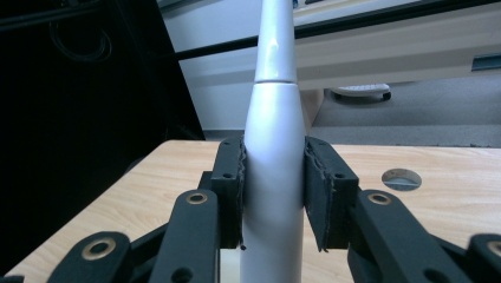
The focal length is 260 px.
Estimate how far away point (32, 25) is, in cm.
101.0
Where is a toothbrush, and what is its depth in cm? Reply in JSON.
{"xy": [273, 177], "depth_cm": 9.2}
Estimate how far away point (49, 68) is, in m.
1.065
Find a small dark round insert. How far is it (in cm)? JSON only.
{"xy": [401, 178], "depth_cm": 36.6}
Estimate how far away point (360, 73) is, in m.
1.267
